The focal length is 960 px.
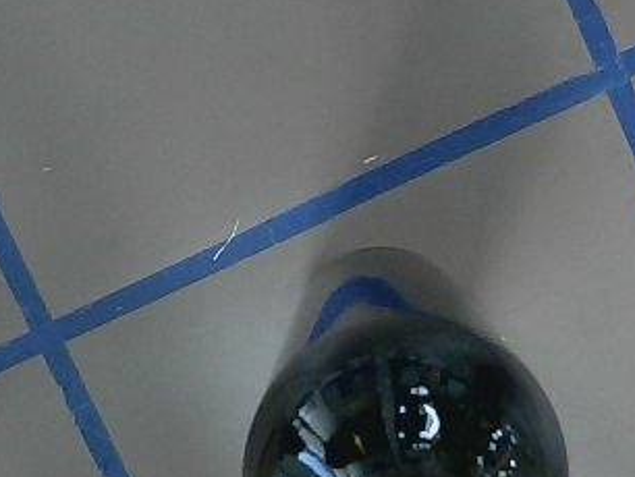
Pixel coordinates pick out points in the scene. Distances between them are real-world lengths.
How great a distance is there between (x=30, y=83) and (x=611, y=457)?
0.878 ft

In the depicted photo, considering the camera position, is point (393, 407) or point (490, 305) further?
point (490, 305)

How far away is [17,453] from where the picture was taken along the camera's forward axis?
38.9 cm

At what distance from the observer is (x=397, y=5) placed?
0.362 metres

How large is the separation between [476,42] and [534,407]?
19.0 centimetres

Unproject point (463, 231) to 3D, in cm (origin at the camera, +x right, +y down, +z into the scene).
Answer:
(5.6, -0.3, 36.6)

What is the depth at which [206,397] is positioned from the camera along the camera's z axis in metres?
0.380

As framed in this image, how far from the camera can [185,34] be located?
37.0 cm

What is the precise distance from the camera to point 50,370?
0.385 meters

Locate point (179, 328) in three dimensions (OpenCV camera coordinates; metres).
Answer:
(-0.054, 0.036, 0.379)

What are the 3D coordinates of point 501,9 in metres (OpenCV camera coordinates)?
(0.069, -0.086, 0.359)

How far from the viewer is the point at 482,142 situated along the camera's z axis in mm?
363

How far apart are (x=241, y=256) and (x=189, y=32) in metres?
0.087

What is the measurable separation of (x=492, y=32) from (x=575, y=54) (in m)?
0.032

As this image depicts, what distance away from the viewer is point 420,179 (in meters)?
0.366

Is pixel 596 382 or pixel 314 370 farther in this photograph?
pixel 596 382

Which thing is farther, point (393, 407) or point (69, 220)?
point (69, 220)

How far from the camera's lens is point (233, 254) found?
1.230 ft

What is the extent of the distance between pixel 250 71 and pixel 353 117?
0.141 feet

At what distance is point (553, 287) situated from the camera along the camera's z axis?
1.196ft

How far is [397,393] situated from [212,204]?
19.3 cm
